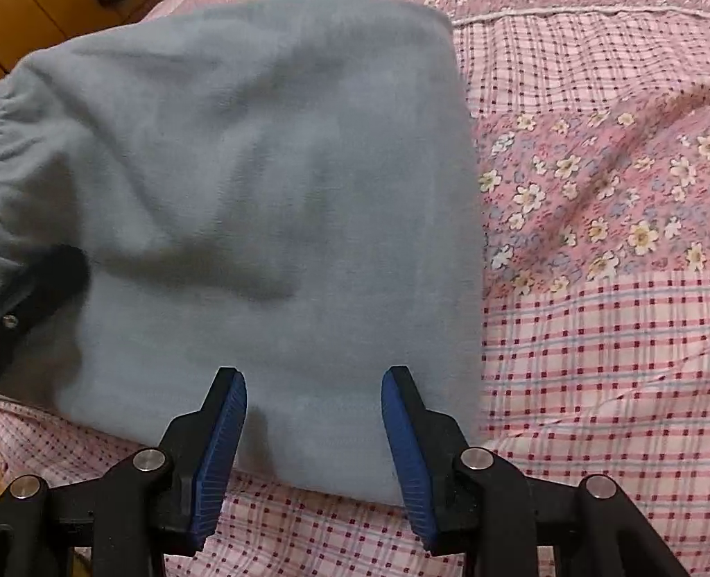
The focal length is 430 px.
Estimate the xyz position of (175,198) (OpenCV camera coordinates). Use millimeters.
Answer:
(-56, -28, 125)

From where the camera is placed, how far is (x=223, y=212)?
12.3cm

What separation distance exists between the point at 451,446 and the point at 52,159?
0.491 ft

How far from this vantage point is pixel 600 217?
0.429 ft

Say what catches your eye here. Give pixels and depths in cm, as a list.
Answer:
- cover (626, 191): 13.0 cm

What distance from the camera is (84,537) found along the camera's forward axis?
59 mm

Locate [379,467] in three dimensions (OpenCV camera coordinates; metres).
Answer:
(0.008, 0.050, 0.113)

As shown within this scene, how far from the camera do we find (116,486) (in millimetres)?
63

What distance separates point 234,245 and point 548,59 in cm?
16.3

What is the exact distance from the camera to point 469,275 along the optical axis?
12.1 centimetres

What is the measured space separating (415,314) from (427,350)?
0.011m

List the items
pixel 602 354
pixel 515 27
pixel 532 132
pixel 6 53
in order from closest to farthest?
pixel 602 354, pixel 532 132, pixel 515 27, pixel 6 53

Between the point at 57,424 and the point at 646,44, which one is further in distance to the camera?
the point at 57,424

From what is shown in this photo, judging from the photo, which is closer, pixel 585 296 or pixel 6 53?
pixel 585 296

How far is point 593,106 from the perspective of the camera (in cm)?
14.7

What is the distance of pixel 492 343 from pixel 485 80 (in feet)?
0.391

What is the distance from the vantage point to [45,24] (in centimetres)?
134.6

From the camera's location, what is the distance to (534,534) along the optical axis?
0.058 metres
